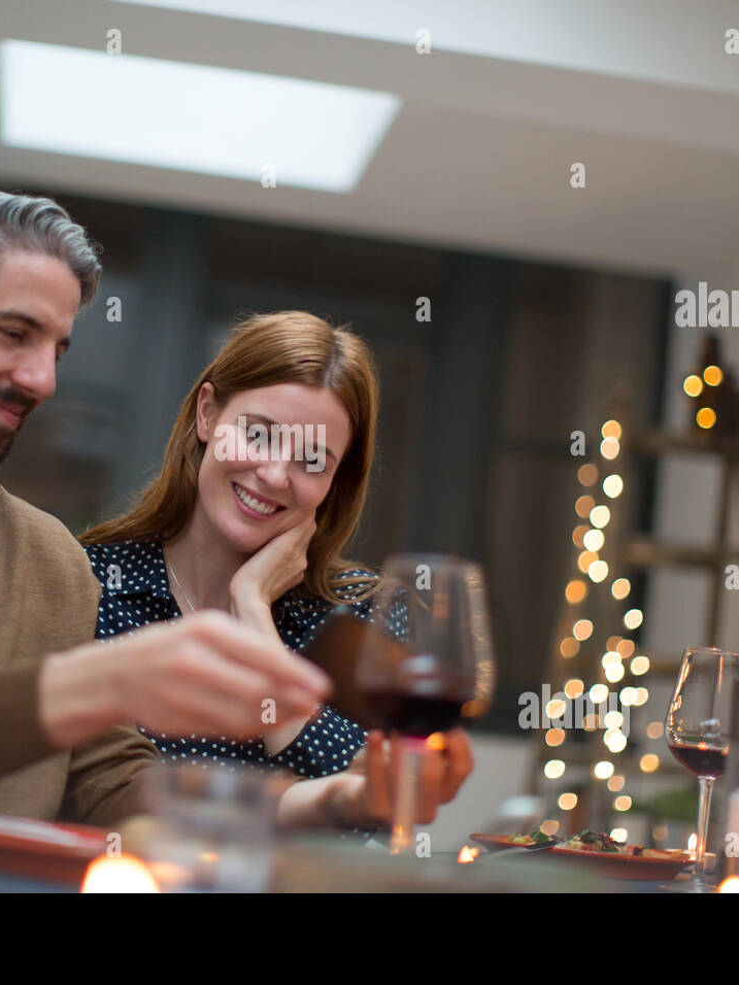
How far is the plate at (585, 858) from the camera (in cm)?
117.5
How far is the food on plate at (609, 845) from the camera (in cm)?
128.2
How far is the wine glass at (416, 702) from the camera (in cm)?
84.8
